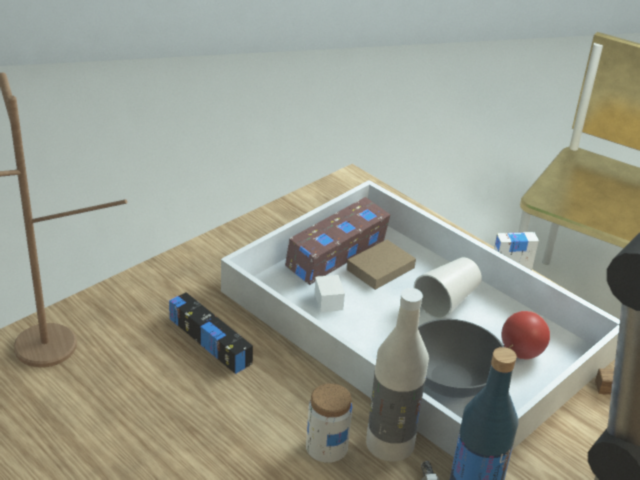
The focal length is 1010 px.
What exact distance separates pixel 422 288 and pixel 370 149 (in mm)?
2224

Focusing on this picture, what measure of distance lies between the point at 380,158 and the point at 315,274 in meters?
2.146

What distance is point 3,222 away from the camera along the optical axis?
348.6 centimetres

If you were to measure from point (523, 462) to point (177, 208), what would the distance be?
88.84 inches

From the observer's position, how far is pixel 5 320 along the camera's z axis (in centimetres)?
308.0

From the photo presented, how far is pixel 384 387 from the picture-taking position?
4.830 ft

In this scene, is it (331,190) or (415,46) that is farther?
(415,46)

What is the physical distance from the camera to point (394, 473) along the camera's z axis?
1.534 m

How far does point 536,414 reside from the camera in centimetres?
159.4

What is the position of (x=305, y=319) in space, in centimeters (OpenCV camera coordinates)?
(-2.5, 13.4, 170.3)

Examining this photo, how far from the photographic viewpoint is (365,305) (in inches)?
72.74

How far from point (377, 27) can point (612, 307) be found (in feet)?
6.577

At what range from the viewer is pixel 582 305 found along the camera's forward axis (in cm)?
177.6

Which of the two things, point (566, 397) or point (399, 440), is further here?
point (566, 397)

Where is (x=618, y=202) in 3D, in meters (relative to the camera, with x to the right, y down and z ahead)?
(0.879, -0.110, 2.969)

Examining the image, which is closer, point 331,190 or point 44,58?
point 331,190

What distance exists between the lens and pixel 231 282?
182.3 cm

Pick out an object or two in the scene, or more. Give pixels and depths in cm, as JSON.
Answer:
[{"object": "box", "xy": [336, 240], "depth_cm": 188.7}, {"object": "bottle", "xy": [488, 425], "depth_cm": 135.1}]
